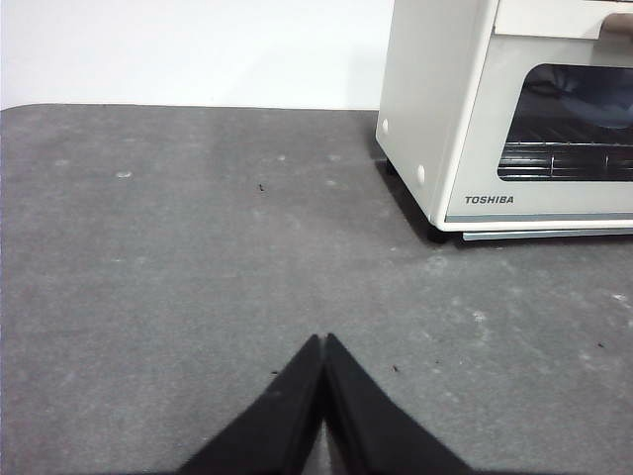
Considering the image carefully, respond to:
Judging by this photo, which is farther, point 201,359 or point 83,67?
point 83,67

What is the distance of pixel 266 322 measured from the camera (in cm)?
30.4

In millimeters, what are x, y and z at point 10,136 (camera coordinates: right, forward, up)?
(-380, 546, 124)

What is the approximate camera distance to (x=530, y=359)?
0.293 metres

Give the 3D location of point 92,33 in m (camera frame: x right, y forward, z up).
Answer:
(-0.317, 0.618, 0.281)

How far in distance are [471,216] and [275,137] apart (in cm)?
32.3

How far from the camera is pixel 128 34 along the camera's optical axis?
2.053 feet

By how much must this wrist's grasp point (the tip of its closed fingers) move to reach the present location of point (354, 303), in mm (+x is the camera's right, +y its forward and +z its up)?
(21, 205, -18)

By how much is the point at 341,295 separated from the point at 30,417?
0.656 ft

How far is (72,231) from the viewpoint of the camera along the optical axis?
14.99 inches

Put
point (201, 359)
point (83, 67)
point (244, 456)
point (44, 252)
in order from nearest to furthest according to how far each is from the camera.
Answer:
point (244, 456)
point (201, 359)
point (44, 252)
point (83, 67)

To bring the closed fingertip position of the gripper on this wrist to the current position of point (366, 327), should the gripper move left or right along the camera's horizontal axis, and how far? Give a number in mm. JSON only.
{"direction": "right", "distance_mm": 28}

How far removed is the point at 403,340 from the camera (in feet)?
0.980

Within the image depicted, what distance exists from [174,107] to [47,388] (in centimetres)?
52.4

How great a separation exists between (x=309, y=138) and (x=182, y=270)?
1.059ft

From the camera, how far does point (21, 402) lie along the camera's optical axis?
240 mm

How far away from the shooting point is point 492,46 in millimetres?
294

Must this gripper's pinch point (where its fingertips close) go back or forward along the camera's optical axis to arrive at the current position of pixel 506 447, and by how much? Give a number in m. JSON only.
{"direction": "forward", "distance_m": 0.115}

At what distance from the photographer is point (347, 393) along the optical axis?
86 mm

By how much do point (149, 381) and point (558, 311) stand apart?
28.6 cm

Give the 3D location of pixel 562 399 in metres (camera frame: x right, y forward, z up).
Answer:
(0.141, 0.268, -0.096)

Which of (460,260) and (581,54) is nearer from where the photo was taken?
(581,54)

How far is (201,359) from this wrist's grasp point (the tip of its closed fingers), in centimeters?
17.4

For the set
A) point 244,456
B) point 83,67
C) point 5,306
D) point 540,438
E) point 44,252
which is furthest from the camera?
point 83,67

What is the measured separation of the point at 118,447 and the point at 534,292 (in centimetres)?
30.3

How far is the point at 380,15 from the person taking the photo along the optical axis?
0.667 meters
